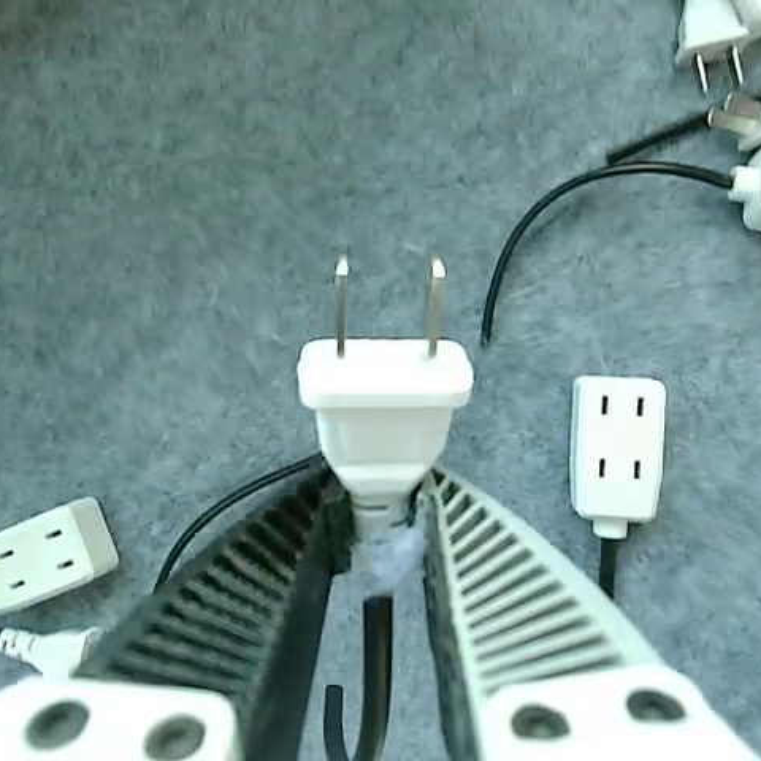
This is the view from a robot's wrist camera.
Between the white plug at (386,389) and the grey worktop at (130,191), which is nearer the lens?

The white plug

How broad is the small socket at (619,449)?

About 1.2 in

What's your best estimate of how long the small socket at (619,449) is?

About 1.9 in

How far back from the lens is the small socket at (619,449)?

About 9.7 in

